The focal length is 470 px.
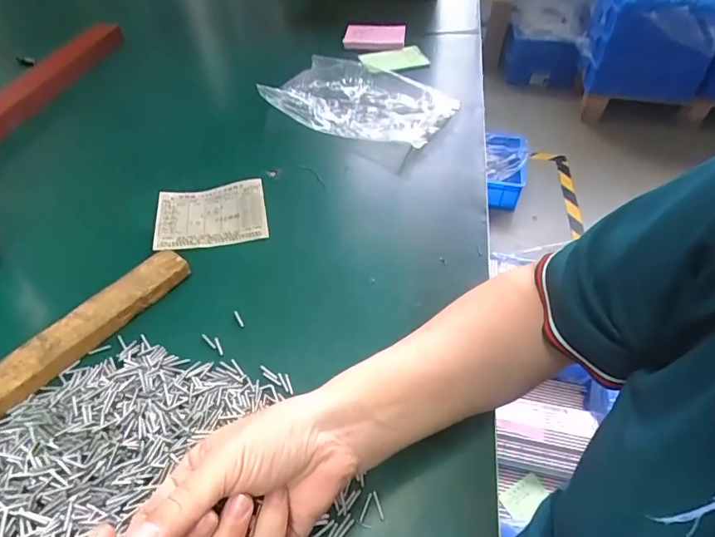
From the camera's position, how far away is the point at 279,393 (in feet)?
1.147

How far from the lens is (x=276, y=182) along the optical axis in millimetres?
514

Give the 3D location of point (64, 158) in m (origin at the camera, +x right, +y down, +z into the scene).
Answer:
(-0.434, -0.163, 0.694)

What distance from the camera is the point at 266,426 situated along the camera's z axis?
0.247 m

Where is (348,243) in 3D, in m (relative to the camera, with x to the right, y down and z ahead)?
(-0.009, -0.023, 0.447)

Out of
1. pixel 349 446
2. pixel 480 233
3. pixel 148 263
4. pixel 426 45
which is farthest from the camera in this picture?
pixel 426 45

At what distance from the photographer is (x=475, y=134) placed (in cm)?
59.6

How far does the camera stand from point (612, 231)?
0.279 metres

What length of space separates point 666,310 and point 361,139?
409 millimetres

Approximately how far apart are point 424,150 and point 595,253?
307 millimetres

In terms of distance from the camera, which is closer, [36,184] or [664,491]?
[664,491]

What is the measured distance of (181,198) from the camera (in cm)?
49.6

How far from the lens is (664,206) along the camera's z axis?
0.248 m

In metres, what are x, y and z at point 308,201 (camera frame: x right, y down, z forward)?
(-0.051, -0.070, 0.490)

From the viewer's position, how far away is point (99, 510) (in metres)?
0.283

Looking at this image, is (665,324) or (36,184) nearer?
(665,324)

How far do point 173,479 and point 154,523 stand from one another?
4.0 centimetres

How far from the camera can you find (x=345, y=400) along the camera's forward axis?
26.7 cm

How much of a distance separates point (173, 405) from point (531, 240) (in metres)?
1.579

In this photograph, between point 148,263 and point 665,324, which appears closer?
point 665,324

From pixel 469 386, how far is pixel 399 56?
58.6 cm

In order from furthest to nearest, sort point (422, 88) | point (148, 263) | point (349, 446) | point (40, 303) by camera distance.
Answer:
point (422, 88)
point (40, 303)
point (148, 263)
point (349, 446)

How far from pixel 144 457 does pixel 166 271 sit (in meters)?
0.161
